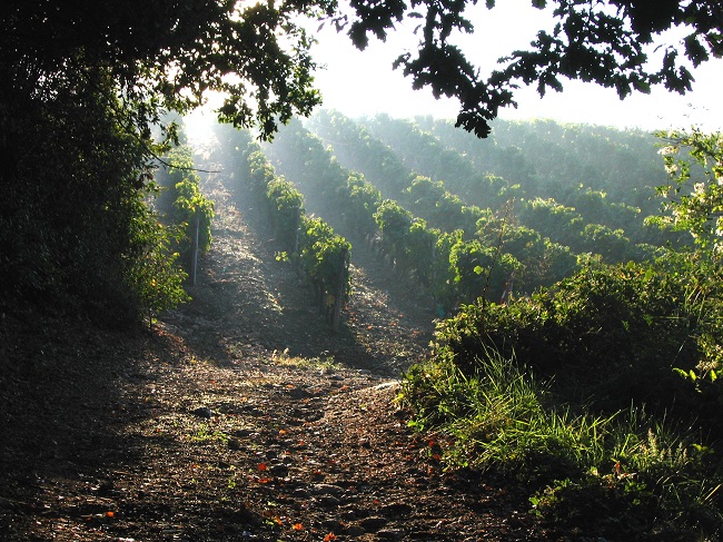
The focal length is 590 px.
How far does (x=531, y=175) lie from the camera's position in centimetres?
4559

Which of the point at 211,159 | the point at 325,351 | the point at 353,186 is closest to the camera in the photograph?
the point at 325,351

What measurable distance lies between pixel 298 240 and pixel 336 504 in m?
24.1

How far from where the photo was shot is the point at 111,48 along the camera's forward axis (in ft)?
23.8

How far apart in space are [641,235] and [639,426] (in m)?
31.9

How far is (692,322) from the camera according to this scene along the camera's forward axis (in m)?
6.06

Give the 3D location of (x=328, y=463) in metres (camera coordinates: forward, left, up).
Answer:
(4.91, 0.27, -1.59)

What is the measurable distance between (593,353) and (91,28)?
21.9 feet

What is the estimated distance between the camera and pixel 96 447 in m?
4.55

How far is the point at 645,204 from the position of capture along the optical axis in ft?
133

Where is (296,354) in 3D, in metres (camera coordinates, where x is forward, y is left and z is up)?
(17.05, 1.87, -2.40)

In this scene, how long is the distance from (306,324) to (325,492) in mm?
16217

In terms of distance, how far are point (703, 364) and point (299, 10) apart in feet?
21.7

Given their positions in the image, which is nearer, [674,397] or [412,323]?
[674,397]

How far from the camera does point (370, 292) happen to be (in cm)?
2612

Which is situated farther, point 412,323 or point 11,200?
point 412,323

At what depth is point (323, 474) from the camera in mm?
4609

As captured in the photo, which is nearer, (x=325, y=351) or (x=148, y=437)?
(x=148, y=437)

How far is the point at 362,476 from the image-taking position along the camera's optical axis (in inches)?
179

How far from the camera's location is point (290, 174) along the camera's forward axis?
48219 millimetres

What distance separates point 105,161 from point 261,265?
16767 mm

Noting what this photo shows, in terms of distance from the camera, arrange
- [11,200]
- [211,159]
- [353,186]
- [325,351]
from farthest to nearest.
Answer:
1. [211,159]
2. [353,186]
3. [325,351]
4. [11,200]

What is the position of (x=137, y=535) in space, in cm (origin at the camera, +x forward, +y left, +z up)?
(300, 114, -134)
